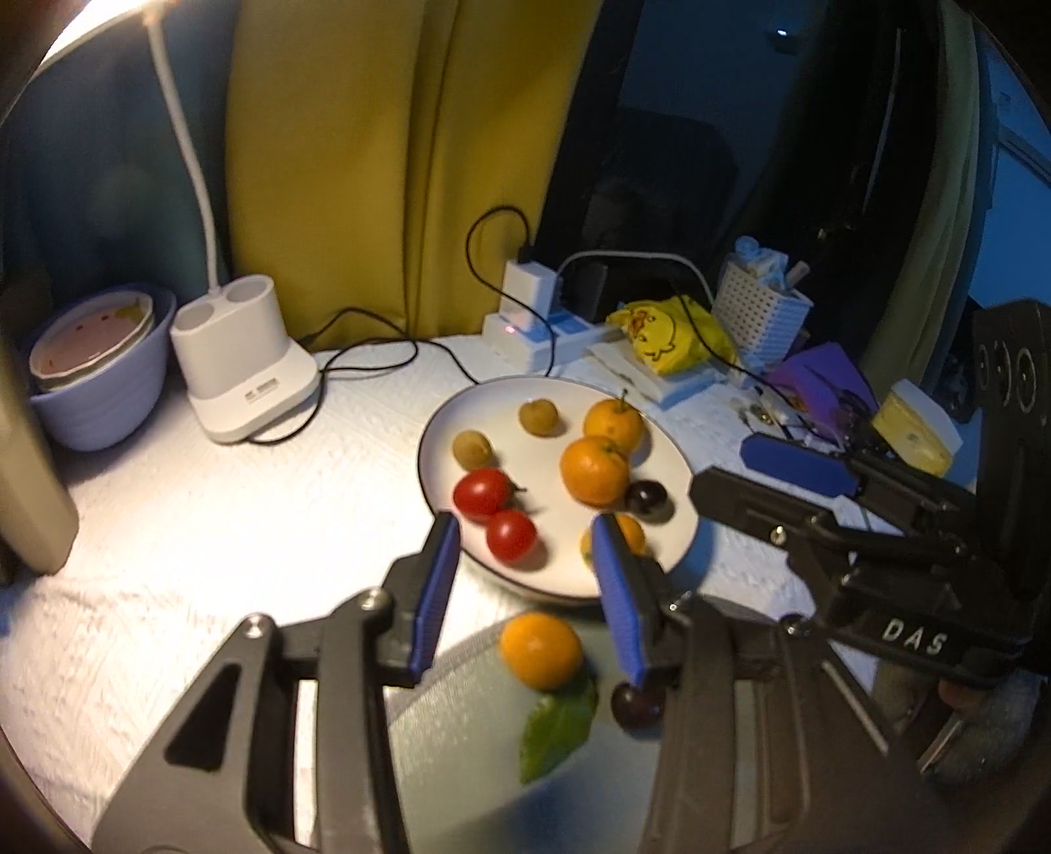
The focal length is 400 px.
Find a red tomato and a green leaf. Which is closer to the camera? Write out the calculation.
Red tomato: pixel (509, 532), depth ≈ 19.6 cm
Green leaf: pixel (559, 722), depth ≈ 14.4 cm
Depths: 14.4 < 19.6
Closer: green leaf
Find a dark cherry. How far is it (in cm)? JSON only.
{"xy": [636, 710], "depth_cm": 13.5}
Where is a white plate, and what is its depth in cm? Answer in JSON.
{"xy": [556, 576], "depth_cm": 20.4}
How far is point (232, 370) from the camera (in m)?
0.237
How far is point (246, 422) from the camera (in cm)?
22.6
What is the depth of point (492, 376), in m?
0.347
